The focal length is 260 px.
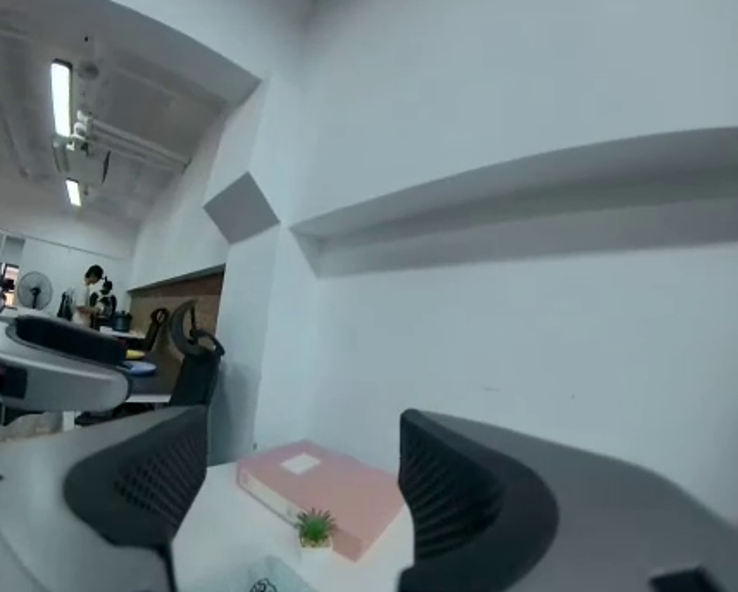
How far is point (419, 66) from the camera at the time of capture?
23.56 inches

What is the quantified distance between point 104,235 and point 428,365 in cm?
572.3

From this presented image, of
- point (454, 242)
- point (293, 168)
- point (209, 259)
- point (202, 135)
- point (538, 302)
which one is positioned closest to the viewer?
point (538, 302)

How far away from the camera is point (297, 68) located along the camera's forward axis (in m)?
0.98

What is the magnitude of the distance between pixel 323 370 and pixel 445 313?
433 mm

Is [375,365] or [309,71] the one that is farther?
[309,71]

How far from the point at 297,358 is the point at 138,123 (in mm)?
3260

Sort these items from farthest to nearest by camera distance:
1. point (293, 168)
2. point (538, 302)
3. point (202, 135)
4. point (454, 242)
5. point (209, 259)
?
point (202, 135), point (209, 259), point (293, 168), point (454, 242), point (538, 302)

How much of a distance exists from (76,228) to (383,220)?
18.535 ft

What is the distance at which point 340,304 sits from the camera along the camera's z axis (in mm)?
850

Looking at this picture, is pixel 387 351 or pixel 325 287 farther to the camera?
pixel 325 287

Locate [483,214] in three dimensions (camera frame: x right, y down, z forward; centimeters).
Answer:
(29.4, -19.8, 64.1)

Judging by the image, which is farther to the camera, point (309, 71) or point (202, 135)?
point (202, 135)

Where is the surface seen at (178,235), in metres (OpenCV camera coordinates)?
(-1.656, -0.537, 1.850)

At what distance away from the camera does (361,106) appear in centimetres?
70.8

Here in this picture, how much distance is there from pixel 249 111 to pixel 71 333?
111.3cm

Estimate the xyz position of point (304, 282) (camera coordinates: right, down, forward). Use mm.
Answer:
(-225, -48, 891)

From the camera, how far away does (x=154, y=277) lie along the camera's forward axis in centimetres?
220.3

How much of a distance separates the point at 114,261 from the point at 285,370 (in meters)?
5.11

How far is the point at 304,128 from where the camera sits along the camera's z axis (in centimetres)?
87.0

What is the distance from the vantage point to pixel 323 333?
86.7cm

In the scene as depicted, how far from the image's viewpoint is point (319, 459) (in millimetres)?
583

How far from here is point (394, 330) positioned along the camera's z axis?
2.394ft
